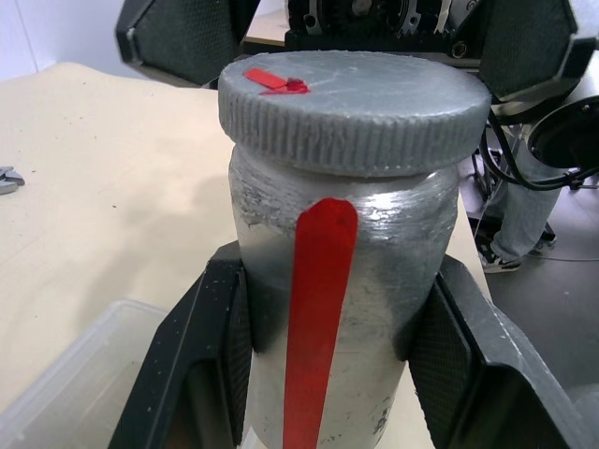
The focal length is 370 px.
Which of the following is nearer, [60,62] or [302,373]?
[302,373]

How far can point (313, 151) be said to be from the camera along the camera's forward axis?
0.054 m

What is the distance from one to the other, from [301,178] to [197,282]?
0.100ft

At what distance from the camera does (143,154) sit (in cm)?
44.2

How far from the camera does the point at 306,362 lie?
7.3cm

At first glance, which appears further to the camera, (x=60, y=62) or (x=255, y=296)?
(x=60, y=62)

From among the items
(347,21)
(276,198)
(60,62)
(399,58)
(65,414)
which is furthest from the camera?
(60,62)

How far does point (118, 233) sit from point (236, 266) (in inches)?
11.45

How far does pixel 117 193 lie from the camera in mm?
375

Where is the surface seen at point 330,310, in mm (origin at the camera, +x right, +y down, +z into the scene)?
(6, 15, 65)

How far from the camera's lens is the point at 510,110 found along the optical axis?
26.5 centimetres

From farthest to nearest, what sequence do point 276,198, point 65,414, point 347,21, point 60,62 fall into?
point 60,62, point 65,414, point 347,21, point 276,198

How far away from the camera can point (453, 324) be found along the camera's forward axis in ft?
0.213

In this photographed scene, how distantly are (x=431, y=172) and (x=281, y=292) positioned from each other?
3.3cm

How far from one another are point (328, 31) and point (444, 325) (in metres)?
0.106

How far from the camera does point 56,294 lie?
0.266m

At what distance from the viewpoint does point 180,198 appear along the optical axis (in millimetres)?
377

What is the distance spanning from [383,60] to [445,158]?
3.5 centimetres

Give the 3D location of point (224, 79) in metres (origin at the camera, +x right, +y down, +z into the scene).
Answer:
(-0.013, -0.025, 0.062)

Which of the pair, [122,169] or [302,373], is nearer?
[302,373]

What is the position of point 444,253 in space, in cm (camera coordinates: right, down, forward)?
(2.7, 0.5, 6.9)

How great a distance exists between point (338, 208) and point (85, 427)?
21.2 cm

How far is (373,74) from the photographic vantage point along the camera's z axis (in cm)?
6.9
